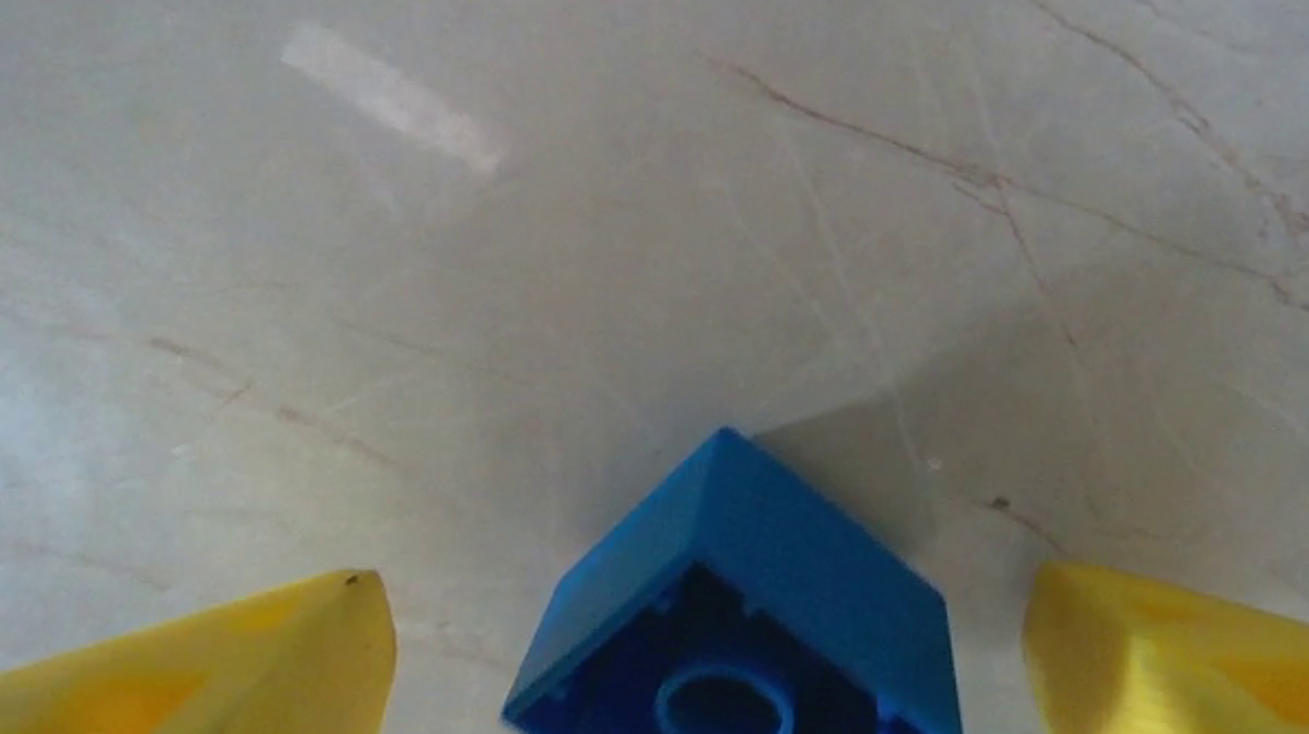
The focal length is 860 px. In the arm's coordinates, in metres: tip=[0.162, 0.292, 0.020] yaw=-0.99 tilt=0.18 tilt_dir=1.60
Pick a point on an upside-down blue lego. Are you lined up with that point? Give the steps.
Upside-down blue lego: pixel (746, 636)
Spot straight below the gripper: (705, 612)
Gap right in the image ≈ 0.005 m
Gap up in the image ≈ 0.006 m (measured parallel to the ground, though from here the point appears below the landing spot)
Image right, in the arm's axes = (cos(yaw), sin(yaw)) = (cos(-0.99), sin(-0.99)) = (0.549, -0.836)
Image up, in the arm's axes = (-sin(yaw), cos(yaw)) = (0.836, 0.549)
Move = gap right · image right + gap up · image up = 0.005 · (0.549, -0.836) + 0.006 · (0.836, 0.549) = (0.008, -0.001) m
Goal = tip + move = (0.162, 0.292) + (0.008, -0.001) = (0.170, 0.291) m
Distance to move = √(0.008² + (-0.001)²) = 0.008 m
Lined up (within 0.02 m)? 0.008 < 0.02, so yes
